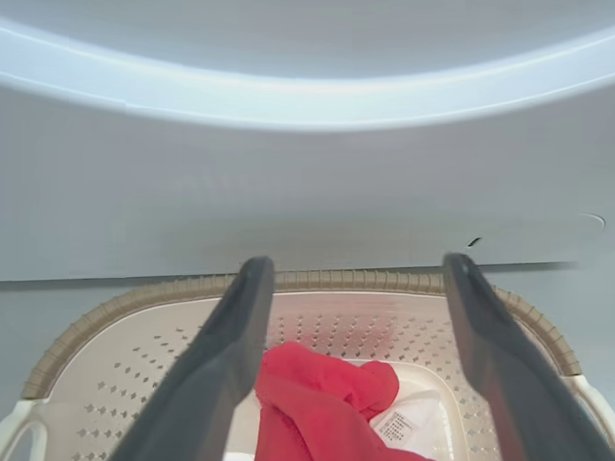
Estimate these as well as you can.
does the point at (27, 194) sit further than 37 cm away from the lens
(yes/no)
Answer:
no
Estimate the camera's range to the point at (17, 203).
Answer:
Measured from the camera, the point at (17, 203) is 22 cm away.
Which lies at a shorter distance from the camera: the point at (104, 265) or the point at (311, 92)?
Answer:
Of the point at (311, 92) and the point at (104, 265), the one nearer the lens is the point at (311, 92).
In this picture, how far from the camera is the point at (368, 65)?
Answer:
The point at (368, 65) sits 16 cm from the camera.
